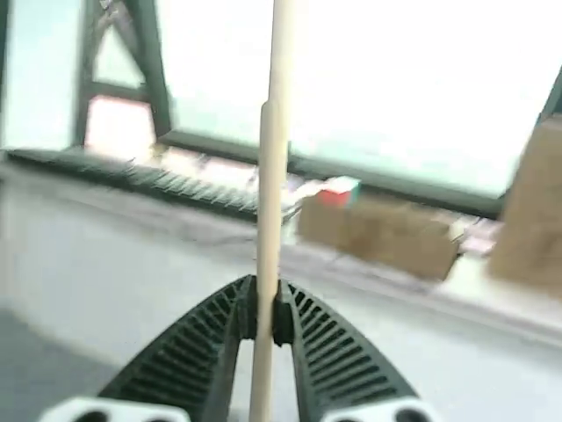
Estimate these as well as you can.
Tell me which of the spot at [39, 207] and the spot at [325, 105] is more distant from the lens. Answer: The spot at [325, 105].
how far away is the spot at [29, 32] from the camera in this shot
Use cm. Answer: 65.9 centimeters.
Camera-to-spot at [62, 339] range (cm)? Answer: 64.8 centimeters.
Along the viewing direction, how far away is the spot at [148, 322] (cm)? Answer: 59.9 centimeters.
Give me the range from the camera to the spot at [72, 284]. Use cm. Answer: 64.7 centimeters.
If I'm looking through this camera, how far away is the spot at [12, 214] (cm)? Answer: 67.7 centimeters.
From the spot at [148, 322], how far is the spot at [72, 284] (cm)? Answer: 15.7 centimeters.
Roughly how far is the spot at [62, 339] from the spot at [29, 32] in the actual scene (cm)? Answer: 51.3 centimeters.
